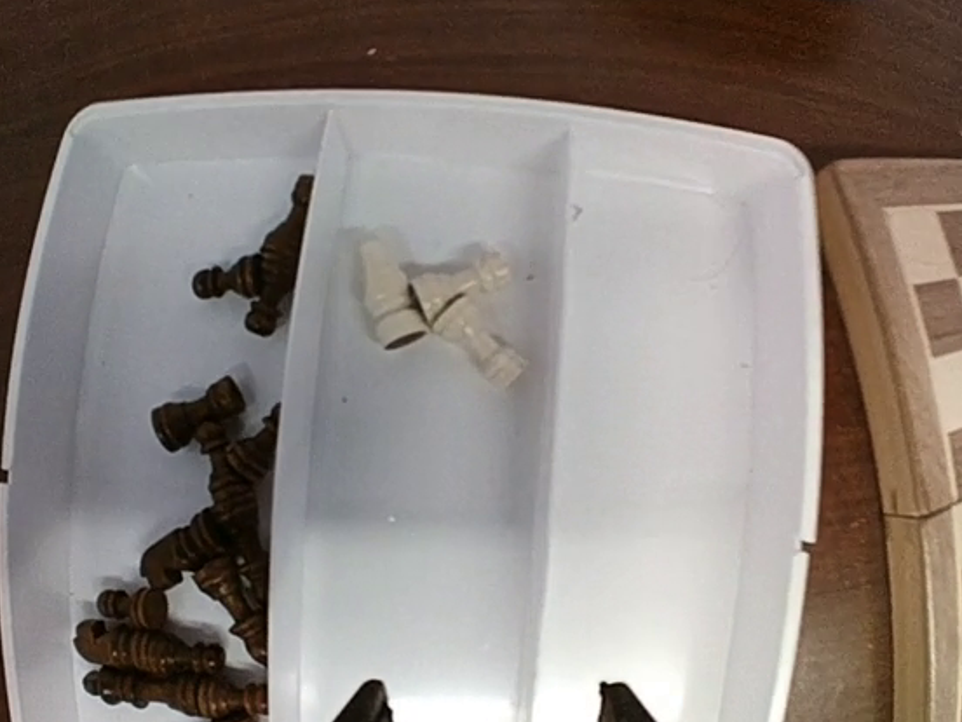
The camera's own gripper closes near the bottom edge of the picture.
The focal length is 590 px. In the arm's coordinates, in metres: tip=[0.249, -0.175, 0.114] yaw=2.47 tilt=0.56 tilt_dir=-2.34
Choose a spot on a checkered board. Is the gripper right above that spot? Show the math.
Checkered board: at (924, 239)
Where the gripper would land: (477, 600)
Offset right in the picture ≈ 0.181 m
Offset up in the picture ≈ 0.134 m
Picture right, in the arm's axes = (cos(yaw), sin(yaw)) = (cos(2.47), sin(2.47)) = (-0.783, 0.622)
Picture up, in the arm's axes = (-sin(yaw), cos(yaw)) = (-0.622, -0.783)
Move = offset right * picture right + offset up * picture up = 0.181 * (-0.783, 0.622) + 0.134 * (-0.622, -0.783) = (-0.225, 0.008) m
New position = tip + move = (0.249, -0.175) + (-0.225, 0.008) = (0.024, -0.167) m
Distance to move = sqrt((-0.225)^2 + 0.008^2) = 0.225 m
Lined up (within 0.02 m)? 0.225 >= 0.02, so no
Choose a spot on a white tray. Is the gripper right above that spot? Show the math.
White tray: at (495, 553)
Where the gripper would land: (477, 600)
Offset right in the picture ≈ 0.005 m
Offset up in the picture ≈ 0.016 m
Picture right, in the arm's axes = (cos(yaw), sin(yaw)) = (cos(2.47), sin(2.47)) = (-0.783, 0.622)
Picture up, in the arm's axes = (-sin(yaw), cos(yaw)) = (-0.622, -0.783)
Move = offset right * picture right + offset up * picture up = 0.005 * (-0.783, 0.622) + 0.016 * (-0.622, -0.783) = (-0.014, -0.009) m
New position = tip + move = (0.249, -0.175) + (-0.014, -0.009) = (0.235, -0.184) m
Distance to move = sqrt((-0.014)^2 + (-0.009)^2) = 0.017 m
Lined up (within 0.02 m)? 0.017 < 0.02, so yes
